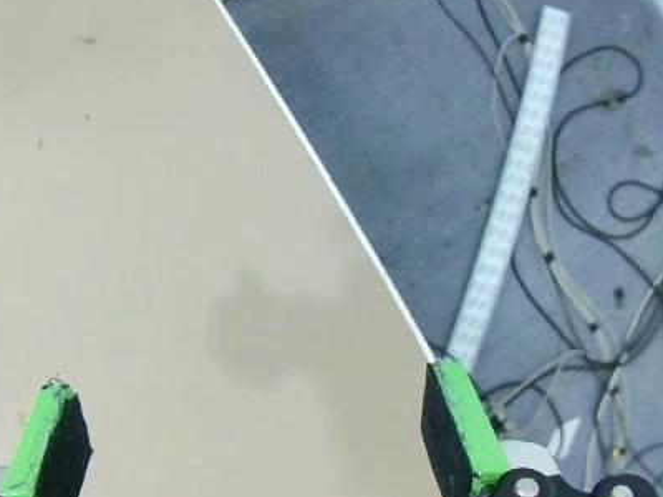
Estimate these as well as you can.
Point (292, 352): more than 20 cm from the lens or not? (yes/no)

yes

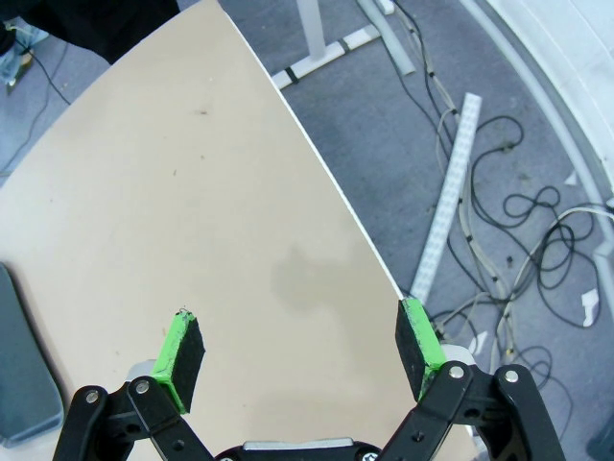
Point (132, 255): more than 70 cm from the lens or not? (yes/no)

no

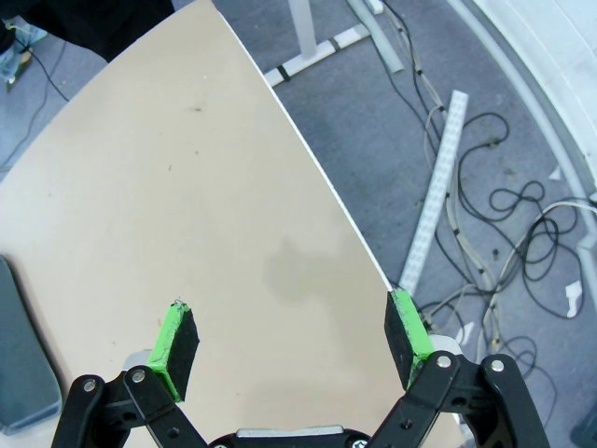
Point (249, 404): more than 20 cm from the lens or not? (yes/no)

yes

